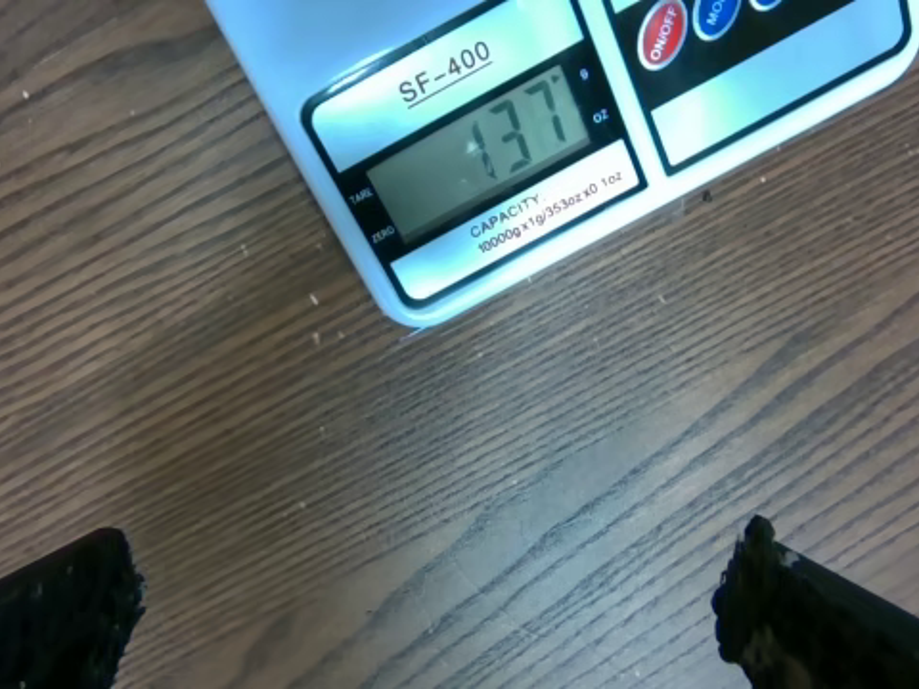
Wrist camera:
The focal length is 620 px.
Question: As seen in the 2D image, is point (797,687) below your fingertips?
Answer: Yes.

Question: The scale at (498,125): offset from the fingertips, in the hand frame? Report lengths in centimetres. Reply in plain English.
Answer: Shift 1.4 centimeters right, 5.4 centimeters up and 8.4 centimeters forward.

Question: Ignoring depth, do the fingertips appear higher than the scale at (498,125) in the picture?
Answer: No.

